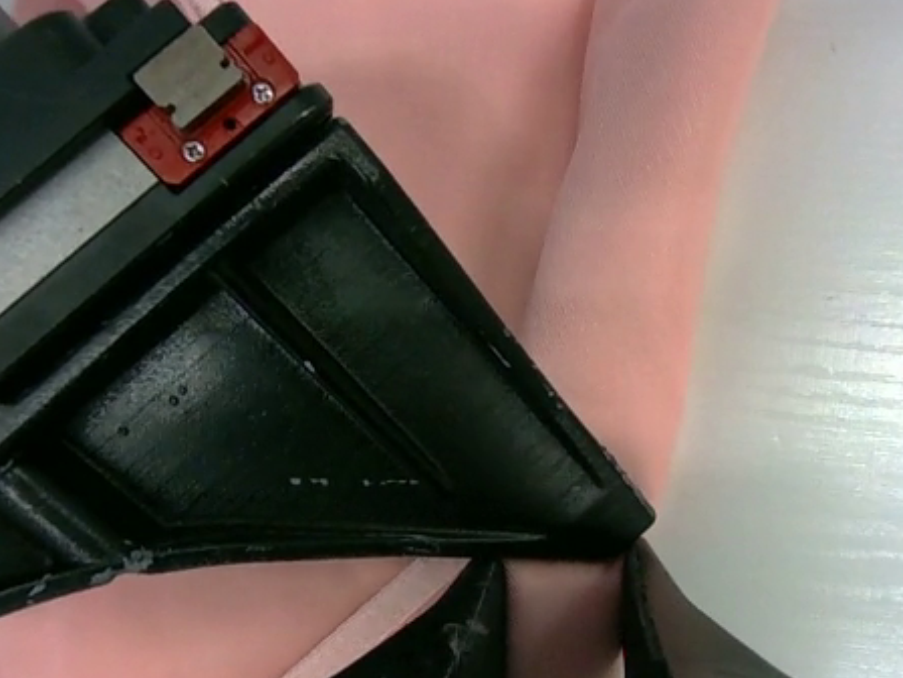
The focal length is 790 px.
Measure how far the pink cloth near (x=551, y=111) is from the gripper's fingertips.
About 0.089 m
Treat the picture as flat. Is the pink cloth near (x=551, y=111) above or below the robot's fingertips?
Above
